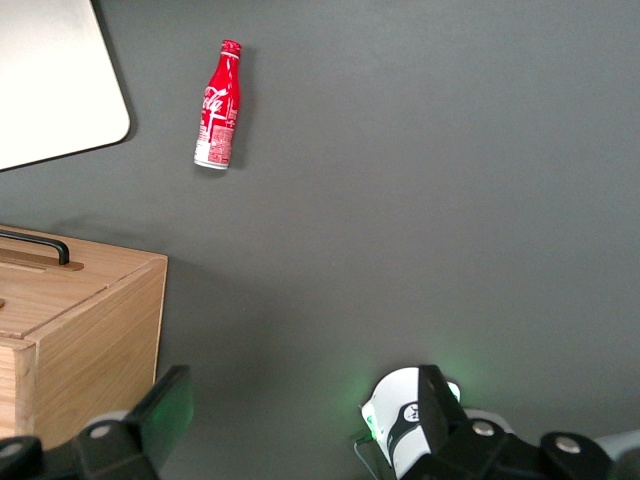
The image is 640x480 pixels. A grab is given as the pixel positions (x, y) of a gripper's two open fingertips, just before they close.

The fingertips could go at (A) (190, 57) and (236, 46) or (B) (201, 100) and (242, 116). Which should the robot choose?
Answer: B

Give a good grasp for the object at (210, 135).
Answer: [[201, 101], [245, 111]]

